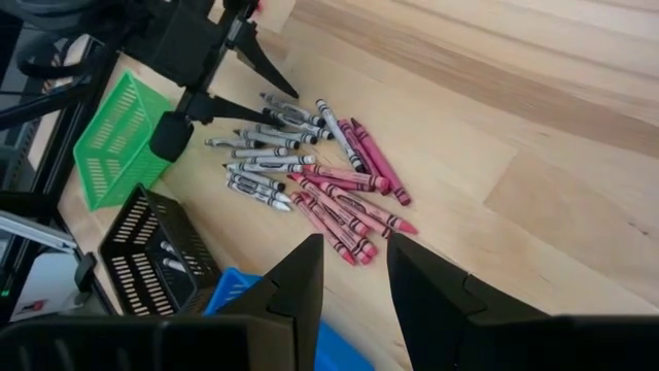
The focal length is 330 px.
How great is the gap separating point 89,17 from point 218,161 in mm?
193

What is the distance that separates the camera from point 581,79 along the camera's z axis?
221 mm

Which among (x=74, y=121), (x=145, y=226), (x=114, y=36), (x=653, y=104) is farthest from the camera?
(x=74, y=121)

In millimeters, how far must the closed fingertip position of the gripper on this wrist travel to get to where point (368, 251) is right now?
172

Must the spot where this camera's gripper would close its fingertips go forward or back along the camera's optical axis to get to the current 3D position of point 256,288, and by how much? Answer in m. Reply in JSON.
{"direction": "back", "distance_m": 0.042}

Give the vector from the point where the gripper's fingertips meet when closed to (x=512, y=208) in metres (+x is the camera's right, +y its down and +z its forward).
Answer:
(0.120, -0.004, 0.124)

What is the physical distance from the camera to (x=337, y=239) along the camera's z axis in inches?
11.53

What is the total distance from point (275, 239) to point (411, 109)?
0.584 feet

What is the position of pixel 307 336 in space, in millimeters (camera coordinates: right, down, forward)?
(-4, 32, 71)

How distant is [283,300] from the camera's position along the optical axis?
0.06 m

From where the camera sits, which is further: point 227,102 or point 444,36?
point 227,102

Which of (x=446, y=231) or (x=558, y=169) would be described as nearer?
(x=558, y=169)

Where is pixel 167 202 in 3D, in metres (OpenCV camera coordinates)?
(-0.186, 0.017, 0.388)

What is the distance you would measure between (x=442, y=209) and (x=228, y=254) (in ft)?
0.76

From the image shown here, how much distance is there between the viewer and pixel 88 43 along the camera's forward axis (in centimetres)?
54.8

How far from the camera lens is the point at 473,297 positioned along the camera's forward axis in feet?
0.21

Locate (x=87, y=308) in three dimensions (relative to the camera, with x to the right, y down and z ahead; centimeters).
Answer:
(-38.3, 19.2, 52.7)

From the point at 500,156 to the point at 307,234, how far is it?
0.18 metres

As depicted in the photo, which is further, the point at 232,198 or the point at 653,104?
the point at 232,198

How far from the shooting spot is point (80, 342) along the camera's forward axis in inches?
1.38

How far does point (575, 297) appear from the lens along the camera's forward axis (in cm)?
21.0

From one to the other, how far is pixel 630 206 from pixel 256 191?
29.4 cm

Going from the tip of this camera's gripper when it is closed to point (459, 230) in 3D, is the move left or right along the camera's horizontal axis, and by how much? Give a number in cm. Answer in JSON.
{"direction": "right", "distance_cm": 8.9}

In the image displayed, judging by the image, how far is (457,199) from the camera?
9.92 inches

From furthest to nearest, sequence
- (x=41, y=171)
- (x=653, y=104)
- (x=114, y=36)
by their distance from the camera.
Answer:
(x=41, y=171) → (x=114, y=36) → (x=653, y=104)

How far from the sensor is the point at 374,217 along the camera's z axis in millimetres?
278

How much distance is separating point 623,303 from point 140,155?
0.45 meters
